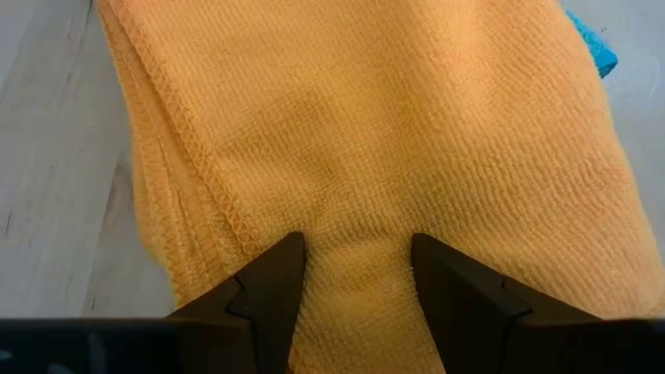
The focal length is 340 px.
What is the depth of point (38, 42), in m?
0.112
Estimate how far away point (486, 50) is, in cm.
10.9
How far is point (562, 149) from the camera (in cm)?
10.0
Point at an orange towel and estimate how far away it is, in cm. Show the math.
Location: (357, 255)
Opposite edges: (134, 187), (636, 187)
Size in pixels = 636 − 134 = 502 px
Actual size ≈ 15.0 cm
Distance = focal length × actual size / size in pixels = 340 × 15.0 / 502 = 10.2 cm
